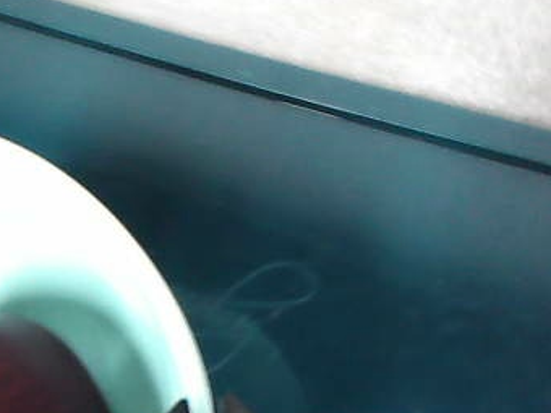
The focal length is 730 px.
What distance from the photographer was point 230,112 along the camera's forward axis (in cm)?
22.4

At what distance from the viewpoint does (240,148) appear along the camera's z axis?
0.220 meters

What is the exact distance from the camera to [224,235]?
213mm

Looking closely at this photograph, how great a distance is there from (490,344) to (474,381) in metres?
0.011

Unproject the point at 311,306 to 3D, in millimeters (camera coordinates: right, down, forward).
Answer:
(10, 28, 204)

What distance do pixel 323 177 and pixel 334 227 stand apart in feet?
0.051

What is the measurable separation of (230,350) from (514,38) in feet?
0.403

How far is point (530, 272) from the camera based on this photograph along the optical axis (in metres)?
0.201

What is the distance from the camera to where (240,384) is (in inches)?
7.85

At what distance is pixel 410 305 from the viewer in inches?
7.94

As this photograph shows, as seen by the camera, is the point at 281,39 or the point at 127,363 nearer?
the point at 127,363

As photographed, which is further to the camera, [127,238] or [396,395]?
[396,395]

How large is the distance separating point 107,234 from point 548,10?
0.544ft

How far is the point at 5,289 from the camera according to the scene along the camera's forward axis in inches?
6.08

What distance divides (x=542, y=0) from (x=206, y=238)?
0.121 metres

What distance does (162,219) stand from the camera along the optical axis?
0.216 m

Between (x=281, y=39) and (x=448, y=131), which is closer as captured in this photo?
(x=448, y=131)

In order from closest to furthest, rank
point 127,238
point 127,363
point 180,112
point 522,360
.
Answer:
point 127,238 < point 127,363 < point 522,360 < point 180,112

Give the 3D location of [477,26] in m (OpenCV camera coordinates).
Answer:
(0.059, -0.053, 0.227)

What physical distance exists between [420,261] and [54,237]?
10.5 cm

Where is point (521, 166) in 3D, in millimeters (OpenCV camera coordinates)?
(67, -11, 210)

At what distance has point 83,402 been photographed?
0.429ft

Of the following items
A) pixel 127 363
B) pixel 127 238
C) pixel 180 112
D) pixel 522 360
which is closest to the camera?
pixel 127 238
